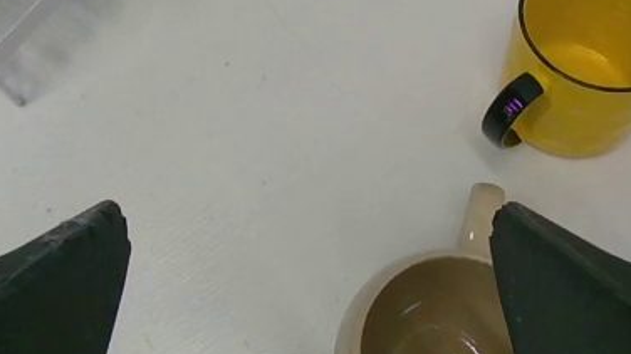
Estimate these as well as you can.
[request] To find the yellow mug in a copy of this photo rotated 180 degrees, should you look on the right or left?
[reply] left
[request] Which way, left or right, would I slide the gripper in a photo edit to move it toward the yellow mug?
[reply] right
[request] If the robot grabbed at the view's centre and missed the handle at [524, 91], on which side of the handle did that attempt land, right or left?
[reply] left
